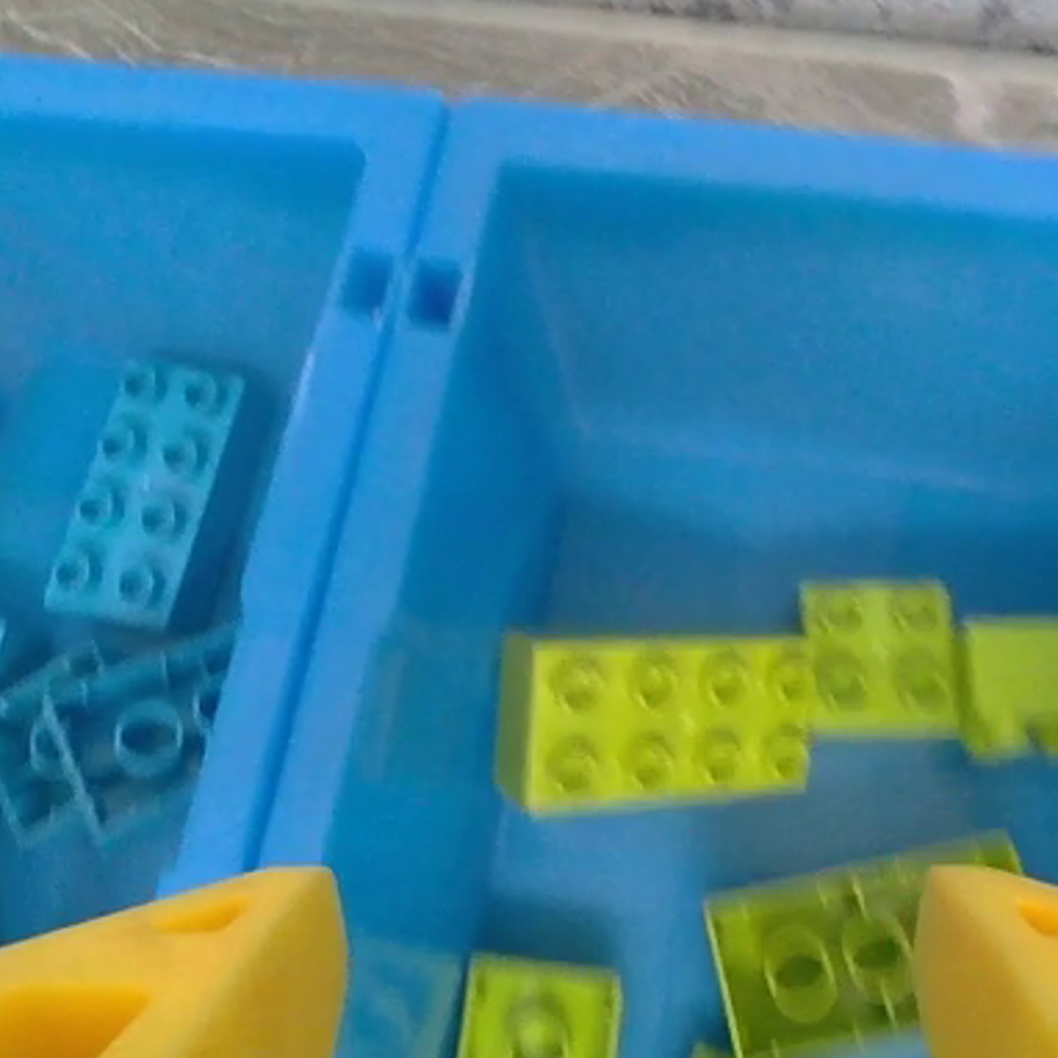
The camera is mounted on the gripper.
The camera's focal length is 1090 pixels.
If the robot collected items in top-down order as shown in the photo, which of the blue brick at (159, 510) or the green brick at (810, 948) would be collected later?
The green brick
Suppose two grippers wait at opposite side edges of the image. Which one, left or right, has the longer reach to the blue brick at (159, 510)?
Right
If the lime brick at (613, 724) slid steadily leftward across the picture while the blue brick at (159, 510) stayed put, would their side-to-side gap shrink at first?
Yes
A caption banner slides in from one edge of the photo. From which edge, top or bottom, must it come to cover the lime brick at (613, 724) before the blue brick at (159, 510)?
Bottom
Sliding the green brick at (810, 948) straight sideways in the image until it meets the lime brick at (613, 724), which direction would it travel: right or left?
Left
